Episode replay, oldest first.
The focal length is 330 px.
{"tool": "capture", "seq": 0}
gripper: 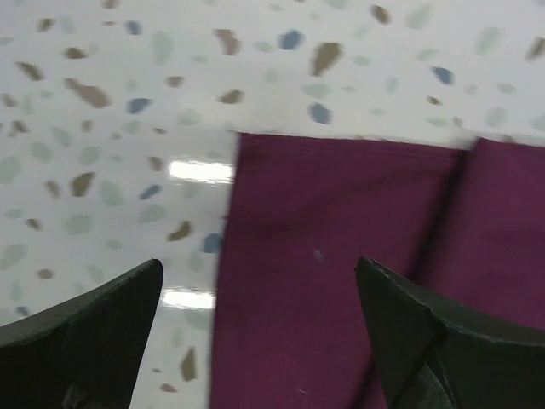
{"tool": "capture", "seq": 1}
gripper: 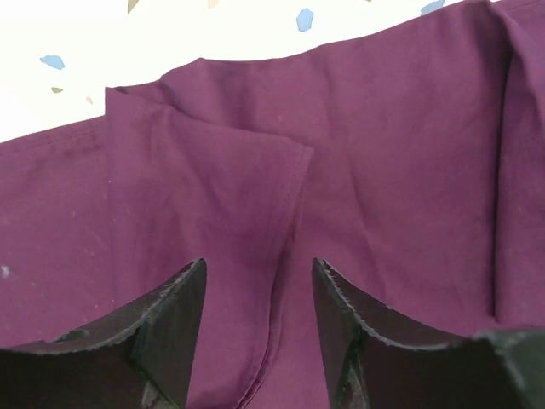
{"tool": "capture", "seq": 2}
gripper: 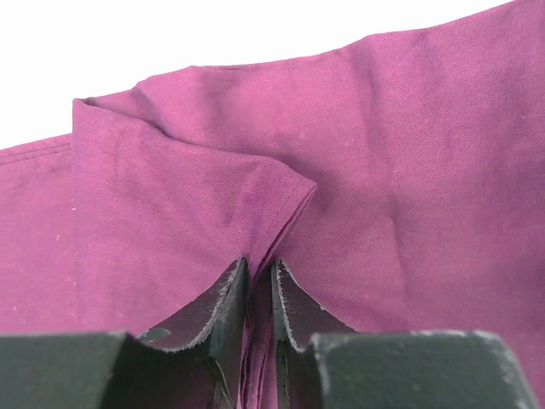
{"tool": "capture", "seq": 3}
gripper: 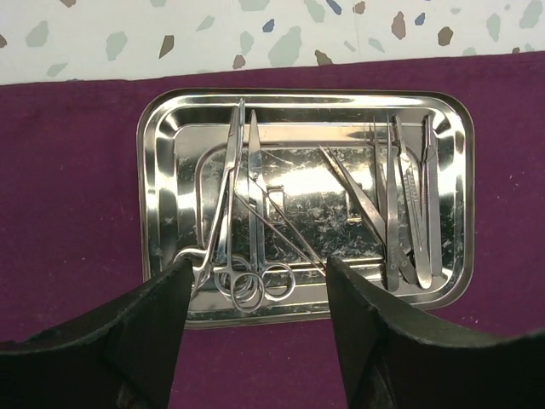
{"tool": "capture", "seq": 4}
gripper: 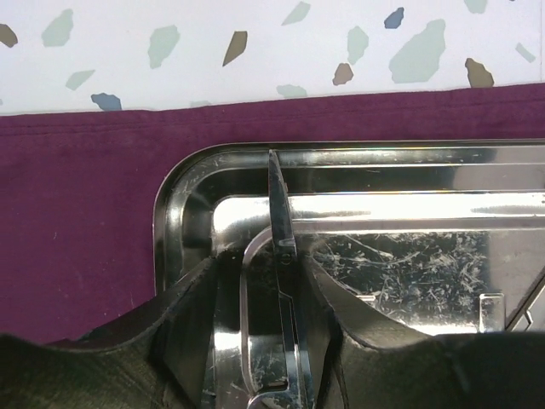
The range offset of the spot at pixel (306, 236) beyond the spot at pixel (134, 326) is 2.9 inches.
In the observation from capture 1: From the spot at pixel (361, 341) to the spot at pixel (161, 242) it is 6.8 inches.
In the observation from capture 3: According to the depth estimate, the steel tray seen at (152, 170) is 9.0 inches from the camera.
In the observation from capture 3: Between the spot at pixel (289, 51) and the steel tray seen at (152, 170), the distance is 5.2 inches.
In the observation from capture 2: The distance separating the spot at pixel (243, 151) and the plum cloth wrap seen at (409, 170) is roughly 3.0 inches.
